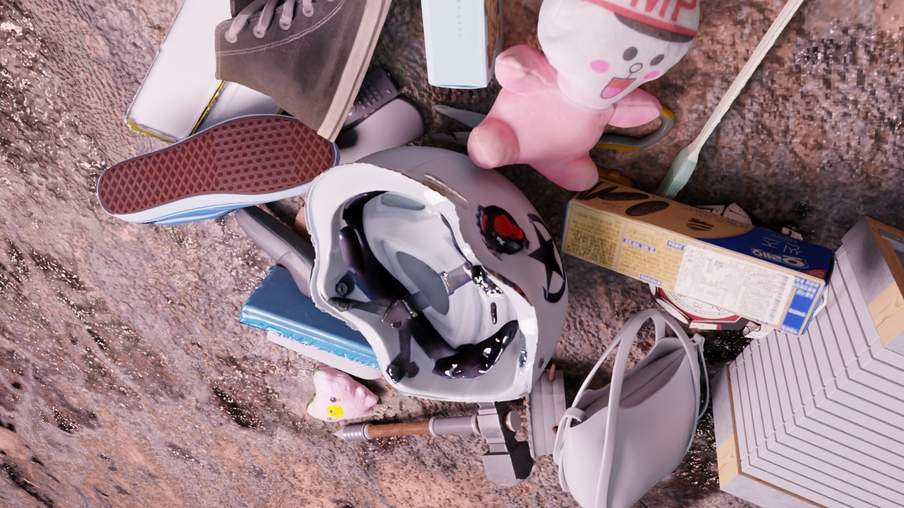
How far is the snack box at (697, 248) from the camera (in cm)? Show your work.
Edges: (565, 214), (821, 294)
Real size ~ 22.5 cm
Size in pixels = sqrt((821 - 565)**2 + (294 - 214)**2) = 268 px
Focal length ~ 650 px
Distance = focal length * real size / size in pixels = 650 * 22.5 / 268 = 54.6 cm
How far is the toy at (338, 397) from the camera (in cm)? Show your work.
Edges: (308, 402), (377, 402)
Real size ~ 9.3 cm
Size in pixels = 377 - 308 = 69 px
Distance = focal length * real size / size in pixels = 650 * 9.3 / 69 = 87.6 cm
